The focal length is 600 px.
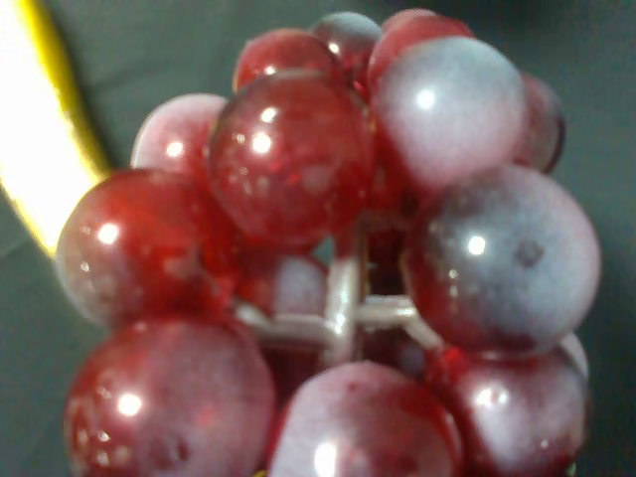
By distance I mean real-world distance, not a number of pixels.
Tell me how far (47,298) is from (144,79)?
11.1 centimetres

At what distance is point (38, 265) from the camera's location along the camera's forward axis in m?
0.28

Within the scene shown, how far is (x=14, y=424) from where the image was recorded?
278 millimetres

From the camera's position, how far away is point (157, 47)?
11.24 inches

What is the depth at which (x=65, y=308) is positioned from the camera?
28.0 cm

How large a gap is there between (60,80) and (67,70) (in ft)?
0.04

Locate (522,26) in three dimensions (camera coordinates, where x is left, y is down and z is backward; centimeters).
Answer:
(-8.6, -9.1, -26.1)

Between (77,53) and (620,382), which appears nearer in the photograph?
(620,382)

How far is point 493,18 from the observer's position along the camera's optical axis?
10.34 inches

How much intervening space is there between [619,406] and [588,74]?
5.41 inches

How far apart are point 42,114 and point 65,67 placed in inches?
1.16

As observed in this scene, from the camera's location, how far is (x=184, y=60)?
0.929ft

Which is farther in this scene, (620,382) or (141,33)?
(141,33)

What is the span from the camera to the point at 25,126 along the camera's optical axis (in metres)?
0.25

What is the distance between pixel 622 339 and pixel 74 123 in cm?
24.3

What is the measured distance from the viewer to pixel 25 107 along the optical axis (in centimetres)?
25.2

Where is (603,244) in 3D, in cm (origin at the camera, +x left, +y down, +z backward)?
(-11.6, 0.2, -25.1)

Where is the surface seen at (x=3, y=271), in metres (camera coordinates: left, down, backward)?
(0.147, 0.015, -0.284)

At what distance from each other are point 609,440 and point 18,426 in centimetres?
25.6

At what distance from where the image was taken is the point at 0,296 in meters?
0.29
